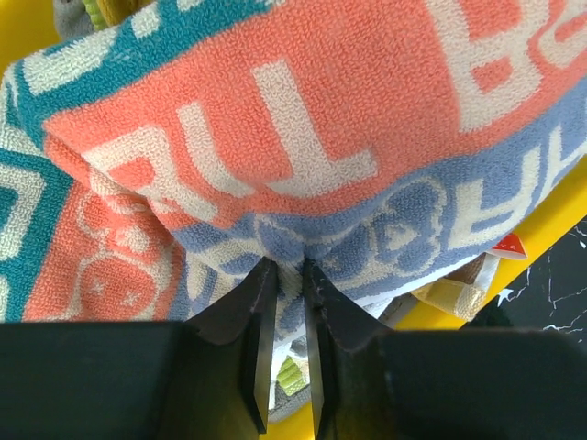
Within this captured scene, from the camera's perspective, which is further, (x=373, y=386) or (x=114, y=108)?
(x=114, y=108)

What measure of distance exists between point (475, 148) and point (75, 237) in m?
0.150

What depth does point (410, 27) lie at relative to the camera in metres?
0.093

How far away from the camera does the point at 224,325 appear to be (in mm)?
79

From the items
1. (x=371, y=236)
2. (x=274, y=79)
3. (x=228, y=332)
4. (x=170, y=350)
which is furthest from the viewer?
(x=371, y=236)

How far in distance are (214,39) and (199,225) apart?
0.208ft

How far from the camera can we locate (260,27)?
0.306 ft

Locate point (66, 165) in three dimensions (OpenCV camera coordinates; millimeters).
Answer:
(-80, -20, 125)

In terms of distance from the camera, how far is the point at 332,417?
0.065m

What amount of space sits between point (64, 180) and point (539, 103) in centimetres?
16.8

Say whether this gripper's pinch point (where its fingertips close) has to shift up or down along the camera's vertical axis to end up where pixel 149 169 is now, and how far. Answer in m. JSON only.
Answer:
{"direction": "up", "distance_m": 0.037}

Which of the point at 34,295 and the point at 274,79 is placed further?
the point at 34,295

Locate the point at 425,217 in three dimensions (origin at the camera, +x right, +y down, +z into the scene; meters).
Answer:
(0.047, -0.002, 0.128)

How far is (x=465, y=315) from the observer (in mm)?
165

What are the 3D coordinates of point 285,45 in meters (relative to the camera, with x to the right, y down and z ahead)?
(-0.002, -0.047, 0.094)

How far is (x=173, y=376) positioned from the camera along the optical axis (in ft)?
0.110

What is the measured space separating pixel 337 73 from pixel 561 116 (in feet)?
0.272

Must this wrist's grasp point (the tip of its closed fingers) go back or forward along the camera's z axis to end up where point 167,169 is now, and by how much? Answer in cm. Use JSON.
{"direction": "back", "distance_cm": 3.4}

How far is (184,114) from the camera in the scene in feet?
0.345

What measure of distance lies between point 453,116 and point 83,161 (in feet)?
0.402

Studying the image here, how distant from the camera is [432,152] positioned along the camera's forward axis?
0.112m

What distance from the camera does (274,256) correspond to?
0.133 m

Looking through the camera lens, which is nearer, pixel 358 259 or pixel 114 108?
pixel 114 108

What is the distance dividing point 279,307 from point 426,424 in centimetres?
11.9

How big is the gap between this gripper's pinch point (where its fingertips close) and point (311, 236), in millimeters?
28

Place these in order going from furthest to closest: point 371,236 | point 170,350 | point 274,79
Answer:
point 371,236
point 274,79
point 170,350

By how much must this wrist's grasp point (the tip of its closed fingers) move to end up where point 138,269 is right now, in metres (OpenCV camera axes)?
(-0.064, 0.000, 0.001)
